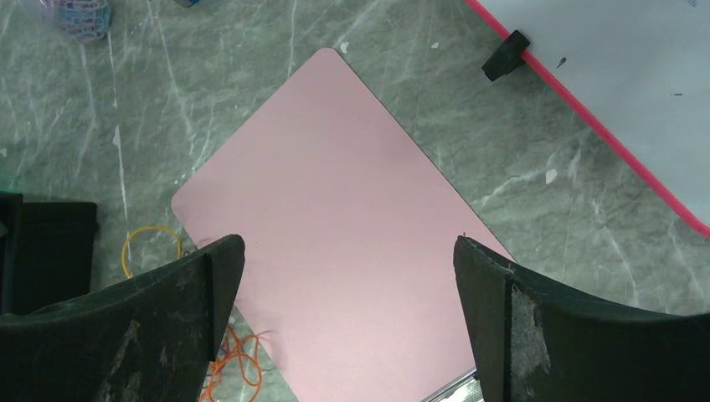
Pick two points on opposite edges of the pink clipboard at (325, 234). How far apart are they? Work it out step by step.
Physical span ~ 27.9 cm
Edges: (237, 132), (450, 379)
Apparent span = sqrt((450 - 237)**2 + (379 - 132)**2) = 326 px
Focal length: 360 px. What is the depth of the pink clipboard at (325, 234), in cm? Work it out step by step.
Distance = focal length * physical span / apparent span = 360 * 27.9 / 326 = 30.8 cm
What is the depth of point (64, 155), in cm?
40.4
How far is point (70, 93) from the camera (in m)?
0.402
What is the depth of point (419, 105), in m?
0.290
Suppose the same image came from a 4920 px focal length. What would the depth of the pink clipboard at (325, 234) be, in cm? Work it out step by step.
Distance = focal length * physical span / apparent span = 4920 * 27.9 / 326 = 421.1 cm
